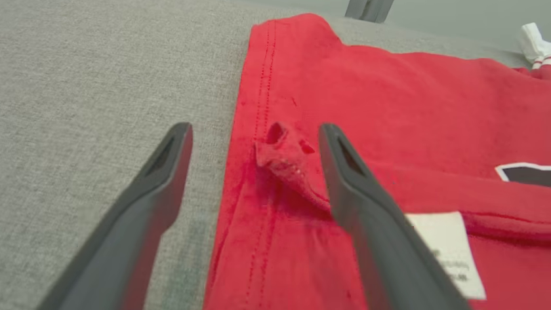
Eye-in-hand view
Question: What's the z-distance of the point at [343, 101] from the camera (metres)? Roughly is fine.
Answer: The camera is 0.20 metres from the point at [343, 101].

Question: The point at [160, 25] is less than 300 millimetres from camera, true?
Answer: Yes

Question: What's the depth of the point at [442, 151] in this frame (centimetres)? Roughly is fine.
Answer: That's 18 centimetres.

